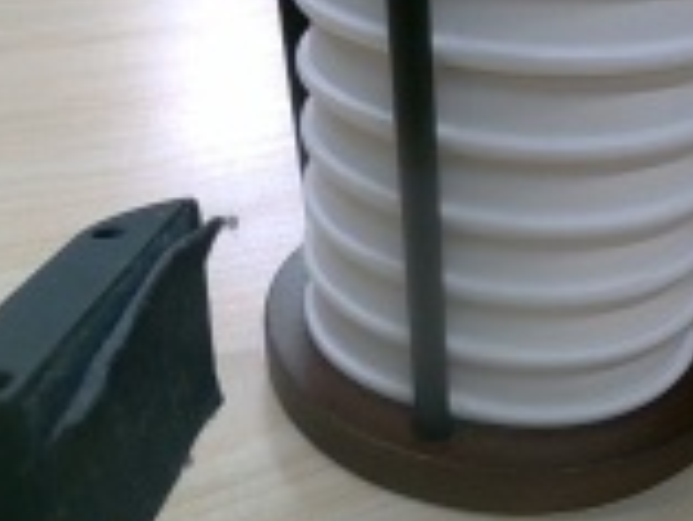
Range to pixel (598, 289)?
Roughly 16.5 cm

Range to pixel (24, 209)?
Roughly 27.9 cm

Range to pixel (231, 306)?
Roughly 23.8 cm

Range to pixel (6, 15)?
Roughly 42.6 cm

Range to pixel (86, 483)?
Roughly 7.6 cm

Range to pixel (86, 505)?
Roughly 7.6 cm

